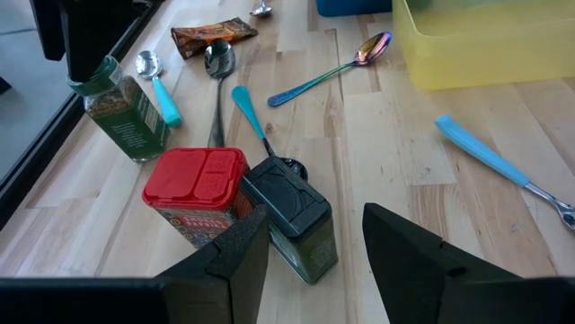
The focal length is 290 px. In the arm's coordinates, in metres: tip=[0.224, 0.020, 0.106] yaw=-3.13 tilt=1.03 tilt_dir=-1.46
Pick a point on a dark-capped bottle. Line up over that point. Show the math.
Dark-capped bottle: pixel (292, 216)
Going straight down, the gripper lands at: (336, 299)
Error right in the image: about -0.017 m
Error up in the image: about 0.024 m
Image right, in the arm's axes = (cos(yaw), sin(yaw)) = (cos(-3.13), sin(-3.13)) = (-1.000, -0.012)
Image up, in the arm's axes = (-sin(yaw), cos(yaw)) = (0.012, -1.000)
Move = error right * image right + error up * image up = -0.017 * (-1.000, -0.012) + 0.024 * (0.012, -1.000) = (0.017, -0.024) m
New position = tip + move = (0.224, 0.020) + (0.017, -0.024) = (0.241, -0.004) m
Distance to move = sqrt(0.017^2 + (-0.024)^2) = 0.029 m
Lined up already (within 0.02 m)? 0.029 >= 0.02, so no
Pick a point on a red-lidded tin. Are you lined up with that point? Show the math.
Red-lidded tin: pixel (199, 188)
Going straight down, the gripper lands at: (336, 299)
Error right in the image: about -0.076 m
Error up in the image: about 0.050 m
Image right, in the arm's axes = (cos(yaw), sin(yaw)) = (cos(-3.13), sin(-3.13)) = (-1.000, -0.012)
Image up, in the arm's axes = (-sin(yaw), cos(yaw)) = (0.012, -1.000)
Move = error right * image right + error up * image up = -0.076 * (-1.000, -0.012) + 0.050 * (0.012, -1.000) = (0.077, -0.049) m
New position = tip + move = (0.224, 0.020) + (0.077, -0.049) = (0.301, -0.029) m
Distance to move = sqrt(0.077^2 + (-0.049)^2) = 0.091 m
Lined up (within 0.02 m)? 0.091 >= 0.02, so no
